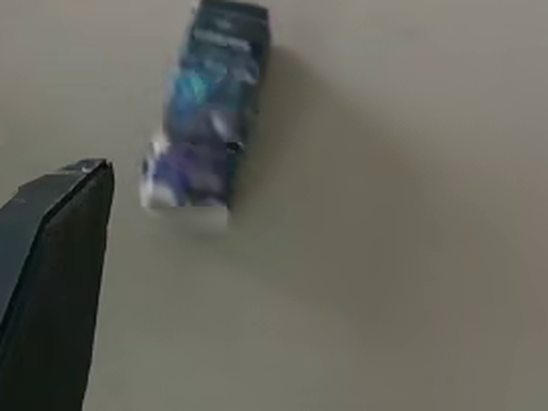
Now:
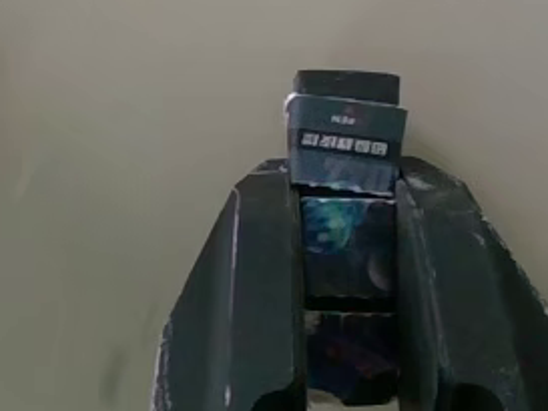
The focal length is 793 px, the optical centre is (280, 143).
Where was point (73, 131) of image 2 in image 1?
[26, 103]
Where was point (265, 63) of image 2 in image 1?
[161, 42]
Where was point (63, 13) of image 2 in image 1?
[15, 24]
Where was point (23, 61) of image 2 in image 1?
out of view
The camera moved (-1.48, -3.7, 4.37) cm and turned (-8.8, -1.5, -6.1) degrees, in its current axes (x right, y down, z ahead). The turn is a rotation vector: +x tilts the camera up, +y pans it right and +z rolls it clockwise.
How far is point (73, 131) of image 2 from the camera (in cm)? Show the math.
In image 1: (26, 103)
Lens distortion: small
Without the rotation = (26, 103) rotated by (8.8, 1.5, 6.1) degrees = (56, -46)
Shift in y = -46 - 131 = -177 px
Pixels from centre = -46 - 143 = -189 px
Depth = (focal length · move down - pixels from centre · move ahead) / shift = (793 · (-3.7) - (-189) · 4.37) / (-177) = (-2934.1 - (-825.93)) / (-177) = -2108.17 / (-177) = 11.9 cm
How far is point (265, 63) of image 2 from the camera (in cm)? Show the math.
In image 1: (161, 42)
Lens distortion: small
Without the rotation = (161, 42) rotated by (8.8, 1.5, 6.1) degrees = (197, -96)
Shift in y = -96 - 63 = -159 px
Pixels from centre = -96 - 143 = -239 px
Depth = (focal length · move down - pixels from centre · move ahead) / shift = (793 · (-3.7) - (-239) · 4.37) / (-159) = (-2934.1 - (-1044.43)) / (-159) = -1889.67 / (-159) = 11.9 cm
